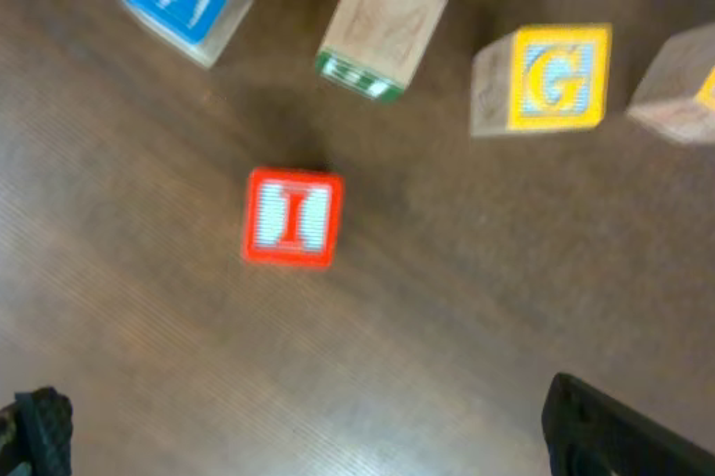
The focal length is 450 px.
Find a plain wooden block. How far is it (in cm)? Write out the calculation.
Position in the image: (683, 104)
Edges: (682, 34), (682, 142)
Apparent size = 142 − 34 = 108 px
True size ≈ 4.0 cm
Depth = focal length × true size ÷ apparent size = 450 × 4.0 ÷ 108 = 16.7 cm
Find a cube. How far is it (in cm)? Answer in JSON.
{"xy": [381, 29], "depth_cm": 13.9}
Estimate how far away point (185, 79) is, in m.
0.17
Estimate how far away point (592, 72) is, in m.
0.14
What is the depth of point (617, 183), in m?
0.18
